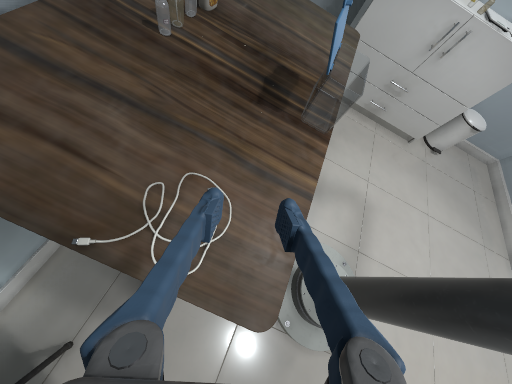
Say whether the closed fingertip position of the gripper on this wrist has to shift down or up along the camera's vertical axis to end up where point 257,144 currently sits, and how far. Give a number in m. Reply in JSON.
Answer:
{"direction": "up", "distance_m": 0.126}

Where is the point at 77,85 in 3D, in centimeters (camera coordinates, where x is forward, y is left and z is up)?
(37.8, 34.8, 20.8)

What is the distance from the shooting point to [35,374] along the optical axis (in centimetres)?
63.9

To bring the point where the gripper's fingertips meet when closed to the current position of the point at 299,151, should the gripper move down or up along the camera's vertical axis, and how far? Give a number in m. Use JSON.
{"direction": "up", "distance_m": 0.116}

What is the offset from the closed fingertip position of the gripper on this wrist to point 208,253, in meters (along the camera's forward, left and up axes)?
(0.154, 0.076, -0.088)

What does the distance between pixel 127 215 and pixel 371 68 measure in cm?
195.3

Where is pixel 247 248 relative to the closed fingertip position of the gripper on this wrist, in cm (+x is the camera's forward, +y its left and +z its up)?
(17.6, 1.0, -8.6)

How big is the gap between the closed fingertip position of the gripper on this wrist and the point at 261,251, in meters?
0.205

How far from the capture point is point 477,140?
6.803ft

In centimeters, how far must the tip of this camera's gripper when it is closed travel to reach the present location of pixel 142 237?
23.0

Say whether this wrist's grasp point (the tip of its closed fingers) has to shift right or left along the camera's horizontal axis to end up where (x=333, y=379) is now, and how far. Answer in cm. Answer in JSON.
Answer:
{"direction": "right", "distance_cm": 3.3}

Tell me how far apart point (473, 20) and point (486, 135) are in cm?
144.1

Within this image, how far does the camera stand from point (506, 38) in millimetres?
1167

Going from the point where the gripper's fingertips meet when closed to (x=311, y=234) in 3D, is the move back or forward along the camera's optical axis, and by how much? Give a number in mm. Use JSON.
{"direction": "back", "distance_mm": 41}

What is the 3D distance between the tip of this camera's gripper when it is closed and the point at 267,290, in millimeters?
222

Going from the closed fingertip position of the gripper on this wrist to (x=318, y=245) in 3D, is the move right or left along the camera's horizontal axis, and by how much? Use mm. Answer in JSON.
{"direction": "right", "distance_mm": 45}

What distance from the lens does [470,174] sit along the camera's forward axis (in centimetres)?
205.6

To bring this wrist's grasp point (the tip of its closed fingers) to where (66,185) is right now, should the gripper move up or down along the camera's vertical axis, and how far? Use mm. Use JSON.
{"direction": "up", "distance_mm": 27}

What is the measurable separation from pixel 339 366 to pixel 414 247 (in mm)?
1841

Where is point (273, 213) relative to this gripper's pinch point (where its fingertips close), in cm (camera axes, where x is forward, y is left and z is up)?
(21.8, -4.1, -2.7)
